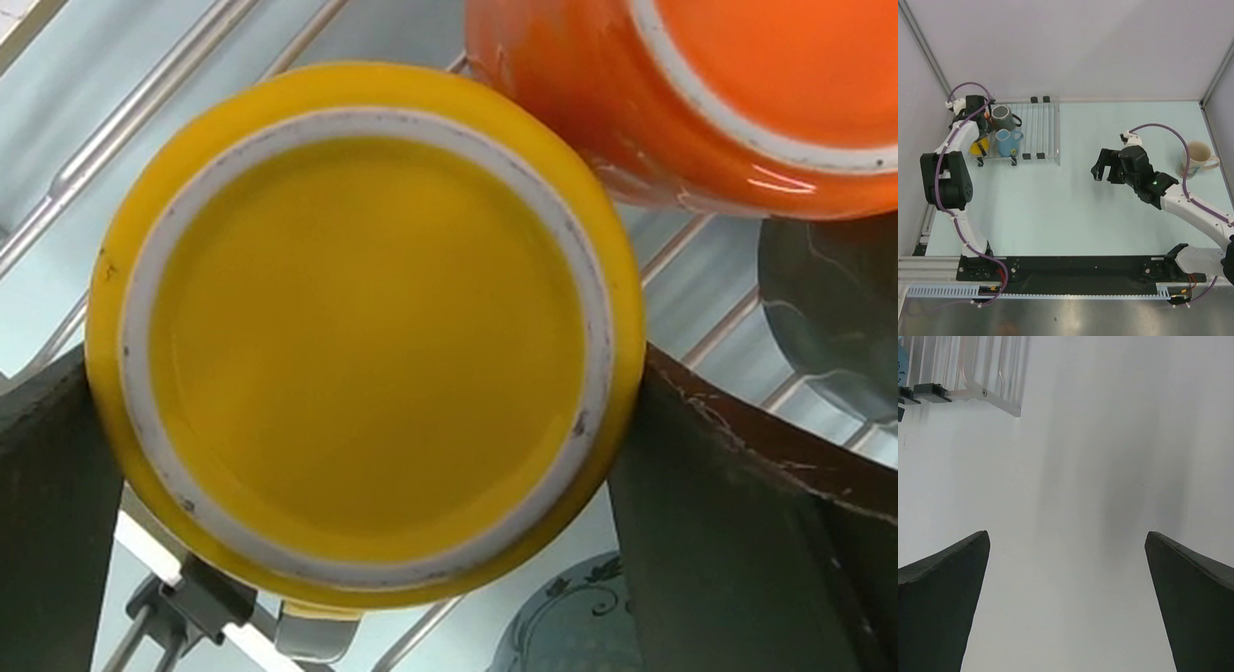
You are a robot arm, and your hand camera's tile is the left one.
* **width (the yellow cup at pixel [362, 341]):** 8.1 centimetres
